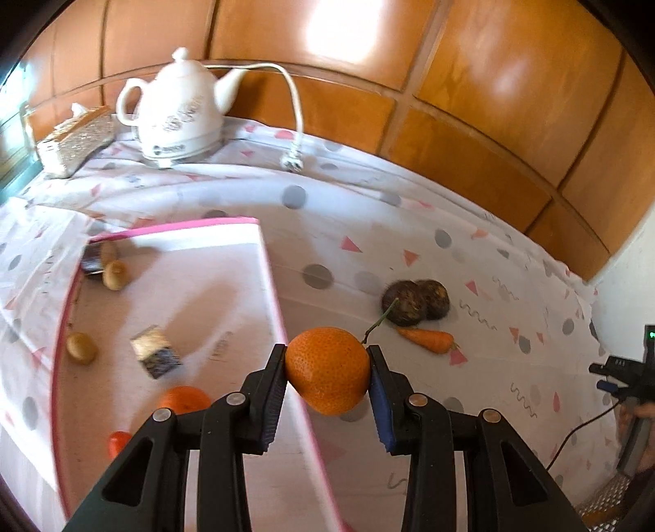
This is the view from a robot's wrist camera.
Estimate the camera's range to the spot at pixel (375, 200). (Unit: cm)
31.9 centimetres

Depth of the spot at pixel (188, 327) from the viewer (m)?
0.174 metres

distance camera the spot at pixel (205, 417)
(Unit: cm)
6.2 centimetres

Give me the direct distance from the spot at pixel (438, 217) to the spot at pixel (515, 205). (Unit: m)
0.253 metres

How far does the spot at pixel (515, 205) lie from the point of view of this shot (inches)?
15.8 inches

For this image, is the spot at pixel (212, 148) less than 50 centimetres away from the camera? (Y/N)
Y

